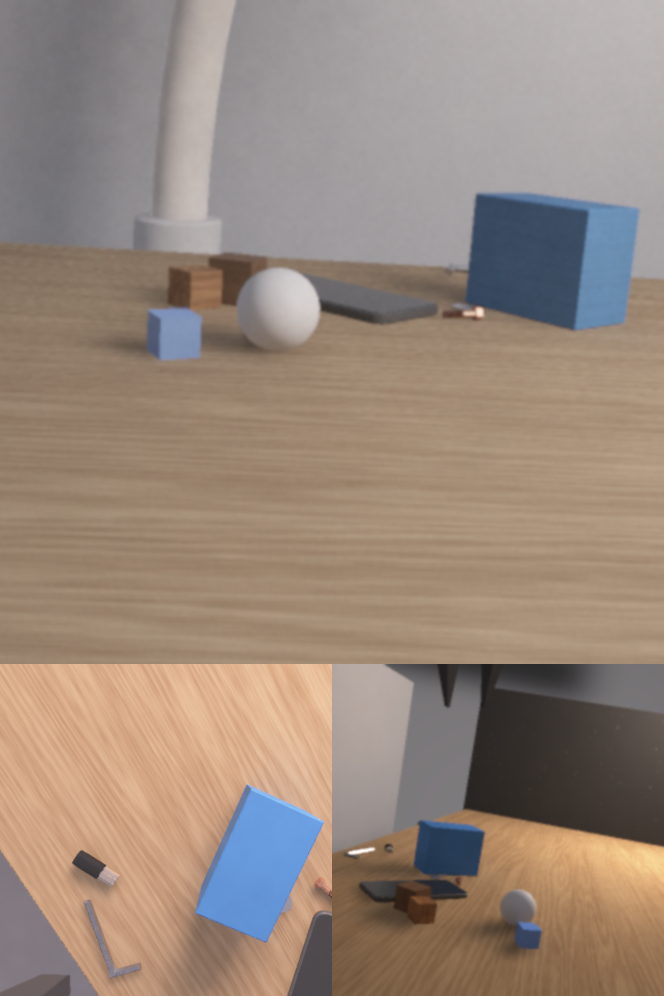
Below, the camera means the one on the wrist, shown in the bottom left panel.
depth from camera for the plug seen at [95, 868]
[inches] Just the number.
17.2
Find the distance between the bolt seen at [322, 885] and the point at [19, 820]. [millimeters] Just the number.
284
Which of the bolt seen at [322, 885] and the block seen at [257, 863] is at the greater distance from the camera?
bolt
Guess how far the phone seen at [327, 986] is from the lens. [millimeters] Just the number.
428
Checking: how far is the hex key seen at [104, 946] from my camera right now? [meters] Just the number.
0.453
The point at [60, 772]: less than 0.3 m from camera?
no
